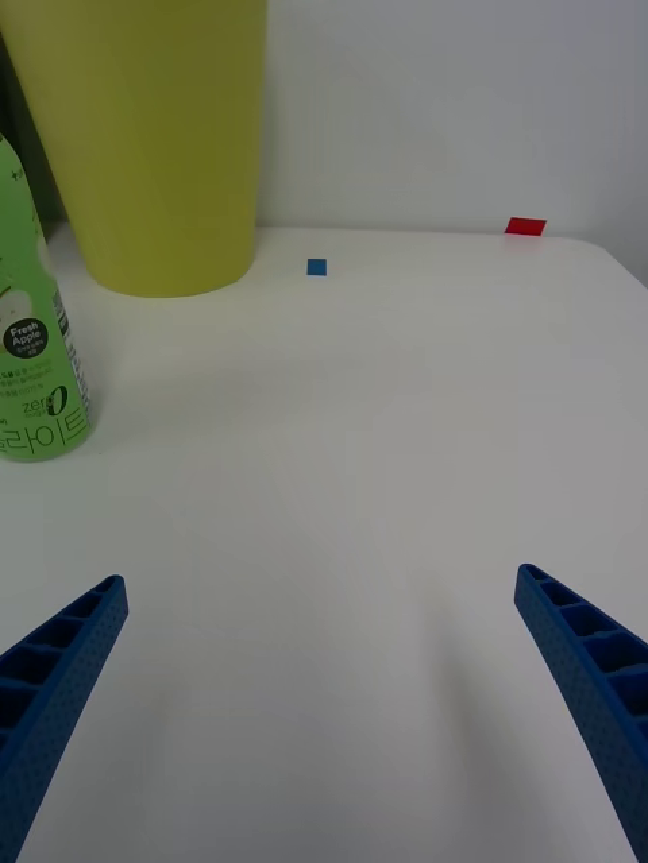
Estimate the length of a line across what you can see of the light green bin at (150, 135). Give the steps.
Actual size ≈ 16.6 cm
Edges: (43, 149), (259, 149)
Size in the image = 259 - 43 = 216 px
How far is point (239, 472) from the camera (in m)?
0.309
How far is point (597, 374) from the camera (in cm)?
40.8
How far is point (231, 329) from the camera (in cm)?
42.8
